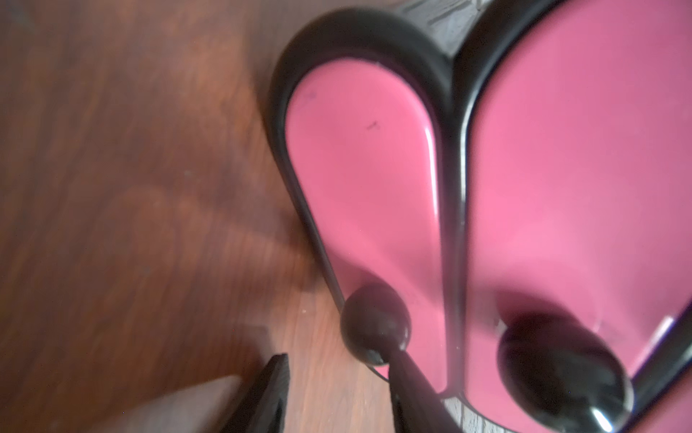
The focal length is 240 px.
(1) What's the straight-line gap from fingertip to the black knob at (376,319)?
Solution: Approximately 2.3 centimetres.
